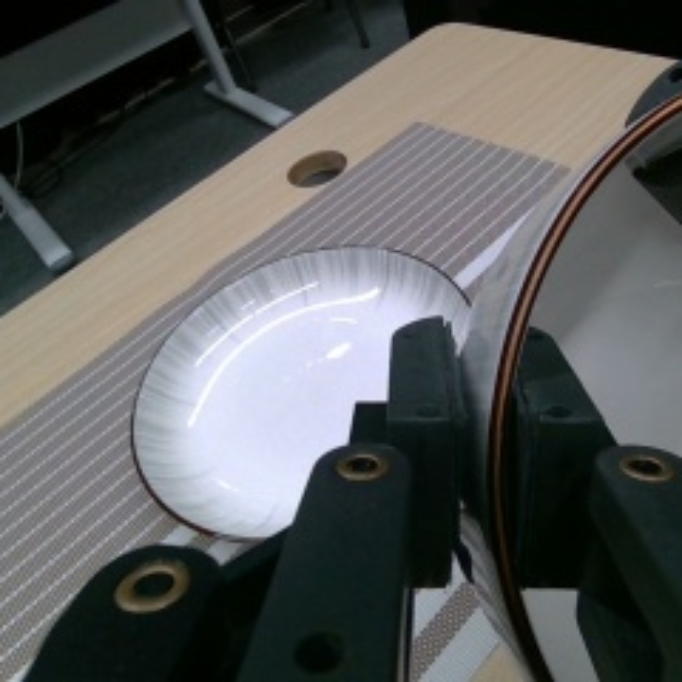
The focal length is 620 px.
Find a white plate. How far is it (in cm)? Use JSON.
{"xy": [265, 365], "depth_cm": 35.0}
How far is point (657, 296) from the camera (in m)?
0.14
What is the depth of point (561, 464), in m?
0.07
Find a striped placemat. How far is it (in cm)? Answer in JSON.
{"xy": [41, 507], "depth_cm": 32.7}
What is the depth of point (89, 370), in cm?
39.1
